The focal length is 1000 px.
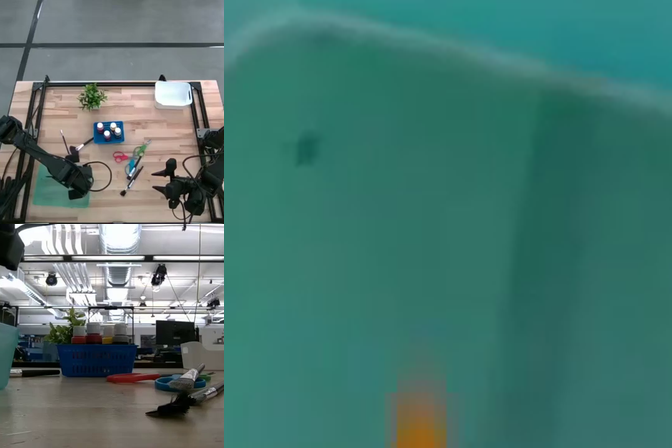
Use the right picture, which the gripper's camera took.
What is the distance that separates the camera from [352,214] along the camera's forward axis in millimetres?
143

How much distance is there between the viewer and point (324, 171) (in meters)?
0.142

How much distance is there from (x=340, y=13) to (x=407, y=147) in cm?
2.0

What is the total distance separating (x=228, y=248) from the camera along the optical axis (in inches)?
5.62

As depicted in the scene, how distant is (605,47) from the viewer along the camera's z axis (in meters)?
0.142

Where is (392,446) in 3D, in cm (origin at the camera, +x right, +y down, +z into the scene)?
(-0.8, 3.3, 14.7)

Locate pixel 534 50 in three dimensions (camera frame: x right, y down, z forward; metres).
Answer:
(0.011, -0.023, 0.142)

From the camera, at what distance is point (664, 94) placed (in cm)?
14.3

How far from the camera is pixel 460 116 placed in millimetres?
142

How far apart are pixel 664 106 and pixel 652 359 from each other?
0.117 feet

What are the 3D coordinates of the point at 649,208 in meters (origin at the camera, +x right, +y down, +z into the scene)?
(0.028, -0.002, 0.145)

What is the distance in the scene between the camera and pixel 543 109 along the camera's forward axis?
142mm

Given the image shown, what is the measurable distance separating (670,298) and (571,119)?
29 millimetres

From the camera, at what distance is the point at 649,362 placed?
0.147 metres

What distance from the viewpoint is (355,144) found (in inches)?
5.59
